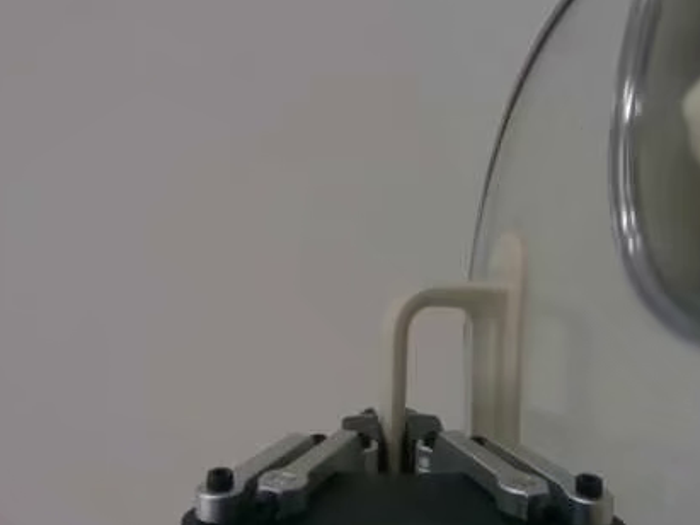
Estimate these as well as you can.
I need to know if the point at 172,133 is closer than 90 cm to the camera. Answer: Yes.
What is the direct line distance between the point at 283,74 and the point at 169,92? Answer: 12.0 cm.
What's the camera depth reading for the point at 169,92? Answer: 58.6 cm.
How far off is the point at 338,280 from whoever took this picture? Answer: 56.4 cm.
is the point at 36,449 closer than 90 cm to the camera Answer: Yes.
